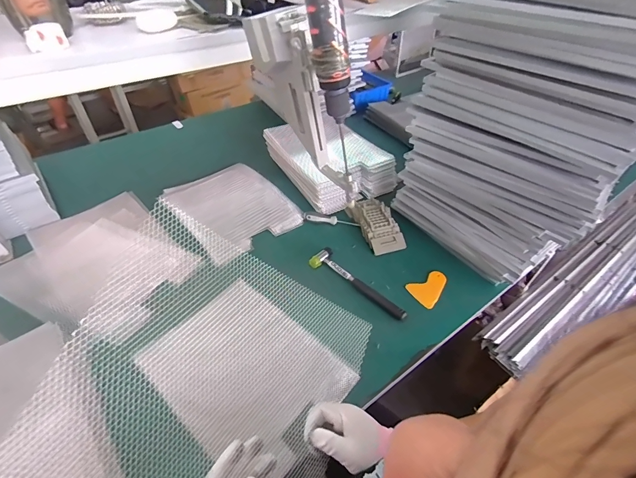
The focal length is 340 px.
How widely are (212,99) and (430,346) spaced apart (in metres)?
2.37

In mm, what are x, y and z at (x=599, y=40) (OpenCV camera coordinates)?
(348, -245, 414)

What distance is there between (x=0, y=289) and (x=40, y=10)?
1.791 feet

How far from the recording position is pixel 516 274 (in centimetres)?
67.9

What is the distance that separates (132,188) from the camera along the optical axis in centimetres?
127.8

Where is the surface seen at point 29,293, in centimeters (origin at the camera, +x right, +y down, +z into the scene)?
(-58.7, 11.2, 68.4)

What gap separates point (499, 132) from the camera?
558 millimetres

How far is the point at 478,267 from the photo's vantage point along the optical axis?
2.493 ft

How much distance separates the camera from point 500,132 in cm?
55.6

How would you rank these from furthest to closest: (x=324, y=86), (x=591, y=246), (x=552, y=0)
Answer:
(x=591, y=246)
(x=552, y=0)
(x=324, y=86)

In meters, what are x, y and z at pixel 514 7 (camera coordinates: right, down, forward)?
(0.277, -0.326, 0.473)

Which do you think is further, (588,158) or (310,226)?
(310,226)

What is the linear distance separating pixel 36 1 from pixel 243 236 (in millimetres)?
530

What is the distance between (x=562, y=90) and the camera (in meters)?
0.47

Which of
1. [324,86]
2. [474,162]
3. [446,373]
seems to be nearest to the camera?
[324,86]

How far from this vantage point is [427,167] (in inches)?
27.81

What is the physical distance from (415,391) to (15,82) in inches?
53.58

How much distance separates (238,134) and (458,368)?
118.9cm

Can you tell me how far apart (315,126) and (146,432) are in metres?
0.39

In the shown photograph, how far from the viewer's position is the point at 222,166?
1.34 metres

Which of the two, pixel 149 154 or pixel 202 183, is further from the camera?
pixel 149 154

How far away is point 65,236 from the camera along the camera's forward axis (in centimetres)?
82.3

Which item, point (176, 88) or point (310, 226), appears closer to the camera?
point (310, 226)
